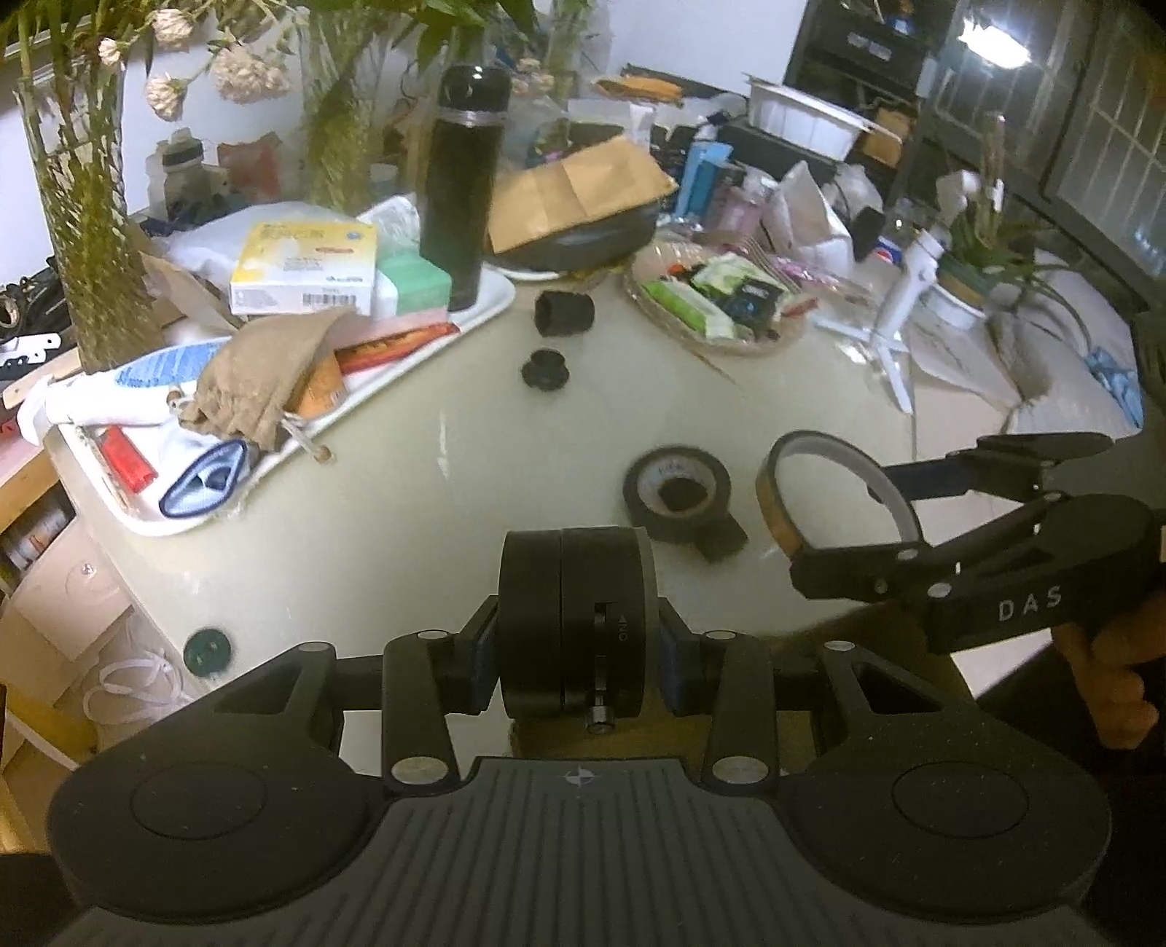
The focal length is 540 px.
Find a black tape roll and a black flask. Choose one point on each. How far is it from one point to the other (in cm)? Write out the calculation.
Black tape roll: pixel (678, 488), depth ≈ 37.4 cm
Black flask: pixel (475, 93), depth ≈ 35.2 cm
Difference in the image plane ≈ 35.7 cm
Depth difference = 37.4 - 35.2 = 2.2 cm
Straight-line distance = sqrt(difference in the image plane^2 + depth difference^2) = sqrt(35.7^2 + 2.2^2) = 35.8 cm
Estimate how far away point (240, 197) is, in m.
0.558
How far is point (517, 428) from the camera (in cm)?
41.3
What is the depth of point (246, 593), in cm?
27.4
